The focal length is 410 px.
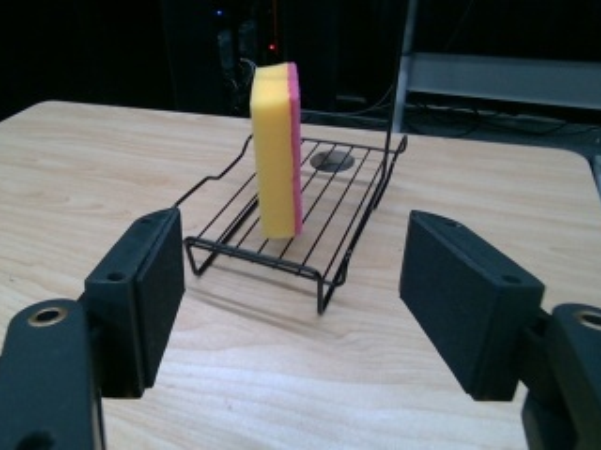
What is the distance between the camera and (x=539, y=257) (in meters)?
0.336

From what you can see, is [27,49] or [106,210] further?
[27,49]

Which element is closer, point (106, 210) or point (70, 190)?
point (106, 210)

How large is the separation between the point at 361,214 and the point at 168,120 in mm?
343

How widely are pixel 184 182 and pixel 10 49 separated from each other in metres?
1.054

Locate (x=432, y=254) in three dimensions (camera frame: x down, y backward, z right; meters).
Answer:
(0.006, -0.091, 0.028)

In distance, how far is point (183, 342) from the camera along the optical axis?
278 millimetres

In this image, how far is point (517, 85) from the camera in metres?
1.493

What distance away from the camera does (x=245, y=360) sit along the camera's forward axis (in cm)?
26.6

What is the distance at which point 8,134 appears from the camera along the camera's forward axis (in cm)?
57.1

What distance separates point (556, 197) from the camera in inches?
15.69

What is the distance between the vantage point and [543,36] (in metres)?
1.419

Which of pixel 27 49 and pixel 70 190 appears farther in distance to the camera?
pixel 27 49

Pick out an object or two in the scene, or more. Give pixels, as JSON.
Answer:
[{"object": "rack", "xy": [305, 220]}]

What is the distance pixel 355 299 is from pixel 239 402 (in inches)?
4.44

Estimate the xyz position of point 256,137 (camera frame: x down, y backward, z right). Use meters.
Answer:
(-0.056, -0.258, -0.029)

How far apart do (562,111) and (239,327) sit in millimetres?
1666

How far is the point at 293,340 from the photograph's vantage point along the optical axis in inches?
10.97
